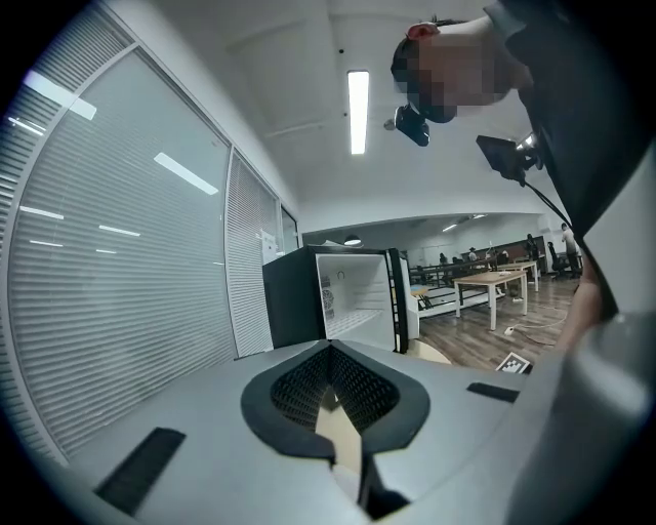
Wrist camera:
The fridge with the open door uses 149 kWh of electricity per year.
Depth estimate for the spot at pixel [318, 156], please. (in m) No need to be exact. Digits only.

2.6

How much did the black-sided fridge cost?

Can't tell from the photo.

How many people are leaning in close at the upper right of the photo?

There is one person leaning in there.

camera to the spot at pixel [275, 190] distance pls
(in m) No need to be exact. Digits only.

2.0

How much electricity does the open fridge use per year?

The open fridge uses 149 kWh per year.

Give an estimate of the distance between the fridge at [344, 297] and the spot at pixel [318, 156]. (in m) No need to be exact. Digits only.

3.0

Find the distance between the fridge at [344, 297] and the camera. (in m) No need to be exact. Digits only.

0.7

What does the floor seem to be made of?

Wood or wood-look planks.

